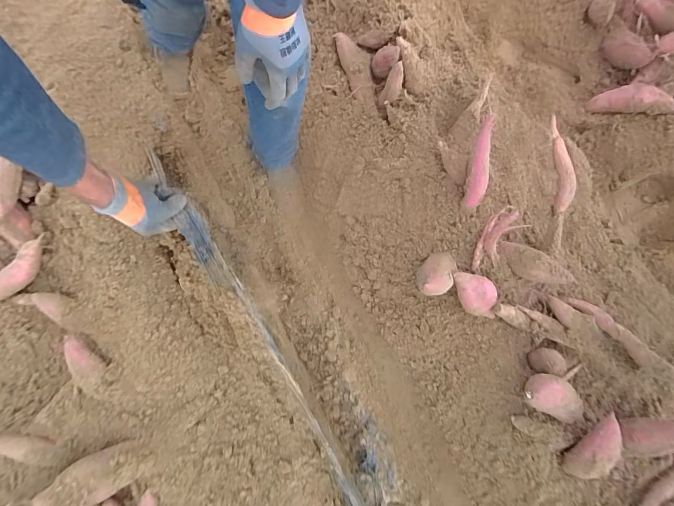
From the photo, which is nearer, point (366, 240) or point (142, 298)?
point (142, 298)

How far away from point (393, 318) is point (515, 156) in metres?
0.526

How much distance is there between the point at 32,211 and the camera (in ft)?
2.965

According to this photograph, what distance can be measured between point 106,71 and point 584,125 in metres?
1.491

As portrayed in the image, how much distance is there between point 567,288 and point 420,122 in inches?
22.46

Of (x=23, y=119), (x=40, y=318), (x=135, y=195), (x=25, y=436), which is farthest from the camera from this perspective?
(x=40, y=318)

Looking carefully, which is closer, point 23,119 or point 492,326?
point 23,119

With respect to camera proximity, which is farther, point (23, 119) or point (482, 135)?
point (482, 135)

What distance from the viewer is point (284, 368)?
715 millimetres

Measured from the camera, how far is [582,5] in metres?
1.227

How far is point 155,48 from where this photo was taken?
1.126 meters

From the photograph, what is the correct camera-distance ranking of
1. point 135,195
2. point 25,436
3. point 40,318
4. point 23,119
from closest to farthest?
point 23,119 < point 135,195 < point 25,436 < point 40,318

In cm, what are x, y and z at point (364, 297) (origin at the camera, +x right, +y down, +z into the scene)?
(7.3, 11.6, 95.0)

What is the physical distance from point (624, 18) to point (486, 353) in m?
1.202

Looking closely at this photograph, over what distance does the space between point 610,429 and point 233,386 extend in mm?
791

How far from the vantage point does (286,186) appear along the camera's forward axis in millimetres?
1039

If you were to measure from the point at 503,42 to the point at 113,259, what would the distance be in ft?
4.513

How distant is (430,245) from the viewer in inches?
34.71

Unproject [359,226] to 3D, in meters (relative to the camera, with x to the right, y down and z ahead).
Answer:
(0.059, -0.069, 0.948)

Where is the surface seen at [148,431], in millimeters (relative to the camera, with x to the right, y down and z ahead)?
(-381, 362, 741)

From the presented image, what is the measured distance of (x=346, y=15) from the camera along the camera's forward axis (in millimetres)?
1034

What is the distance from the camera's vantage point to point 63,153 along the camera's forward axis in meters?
0.432

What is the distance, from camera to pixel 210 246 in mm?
667
